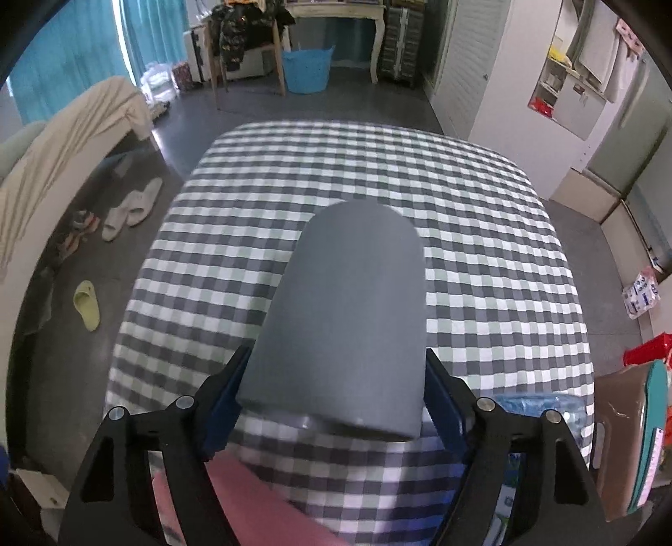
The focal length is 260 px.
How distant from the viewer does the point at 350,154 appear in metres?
0.234

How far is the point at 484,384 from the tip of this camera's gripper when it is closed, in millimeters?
99

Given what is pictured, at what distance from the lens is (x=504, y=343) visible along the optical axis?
15.0 cm

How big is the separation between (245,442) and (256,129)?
0.311 metres

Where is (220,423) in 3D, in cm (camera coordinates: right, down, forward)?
(-3.8, 4.7, 7.0)

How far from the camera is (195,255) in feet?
0.579

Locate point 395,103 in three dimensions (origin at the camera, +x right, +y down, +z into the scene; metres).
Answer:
(0.395, -1.179, 1.383)

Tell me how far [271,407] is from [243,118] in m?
1.618

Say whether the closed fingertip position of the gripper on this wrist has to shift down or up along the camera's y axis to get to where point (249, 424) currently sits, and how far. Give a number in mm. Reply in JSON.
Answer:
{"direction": "down", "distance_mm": 45}

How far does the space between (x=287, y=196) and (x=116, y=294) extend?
0.908m

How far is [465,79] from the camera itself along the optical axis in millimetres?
812

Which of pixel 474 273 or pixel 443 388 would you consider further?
pixel 474 273

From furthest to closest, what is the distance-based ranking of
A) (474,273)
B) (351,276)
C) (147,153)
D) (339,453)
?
(147,153) > (474,273) > (339,453) > (351,276)

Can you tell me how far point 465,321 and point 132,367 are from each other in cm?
23.4

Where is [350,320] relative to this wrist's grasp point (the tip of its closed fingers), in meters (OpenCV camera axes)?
(0.004, -0.024, -0.047)

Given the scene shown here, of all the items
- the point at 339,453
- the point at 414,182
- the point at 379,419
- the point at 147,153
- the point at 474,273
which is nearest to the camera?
the point at 379,419

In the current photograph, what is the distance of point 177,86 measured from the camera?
5.159 ft

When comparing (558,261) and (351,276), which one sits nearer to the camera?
(351,276)

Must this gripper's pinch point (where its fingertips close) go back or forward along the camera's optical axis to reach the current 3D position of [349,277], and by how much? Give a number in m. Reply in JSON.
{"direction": "back", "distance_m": 0.038}

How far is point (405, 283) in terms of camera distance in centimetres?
9.6

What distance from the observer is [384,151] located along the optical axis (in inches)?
9.40

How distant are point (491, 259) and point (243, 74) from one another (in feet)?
7.982

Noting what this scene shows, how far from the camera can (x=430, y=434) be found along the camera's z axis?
124mm

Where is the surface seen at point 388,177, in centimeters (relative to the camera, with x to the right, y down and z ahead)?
(4.8, -9.5, 22.0)

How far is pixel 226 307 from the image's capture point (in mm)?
158

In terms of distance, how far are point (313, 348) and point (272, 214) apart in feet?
0.478

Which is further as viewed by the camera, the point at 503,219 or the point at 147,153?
the point at 147,153
